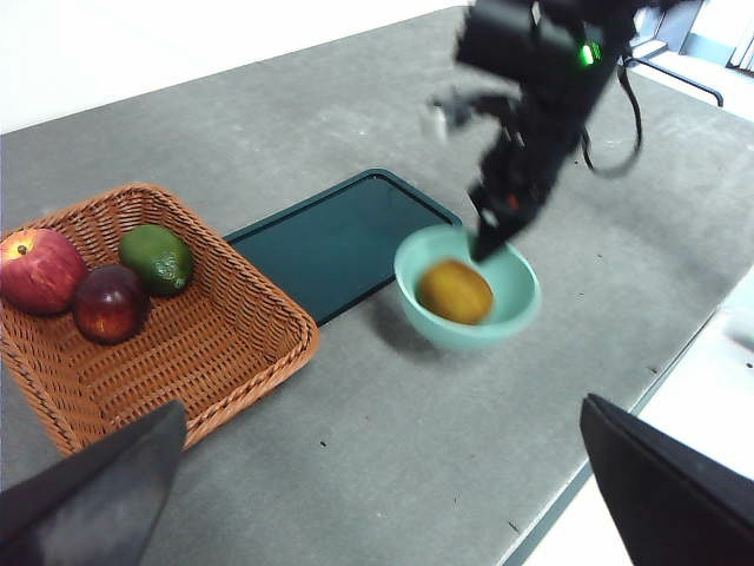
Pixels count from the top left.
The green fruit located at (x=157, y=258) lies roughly 42 cm from the fingertips.
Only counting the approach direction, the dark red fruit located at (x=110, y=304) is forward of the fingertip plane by 31 cm.
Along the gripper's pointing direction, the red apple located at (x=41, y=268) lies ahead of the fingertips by 32 cm.
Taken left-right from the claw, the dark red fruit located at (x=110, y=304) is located 23 cm to the left.
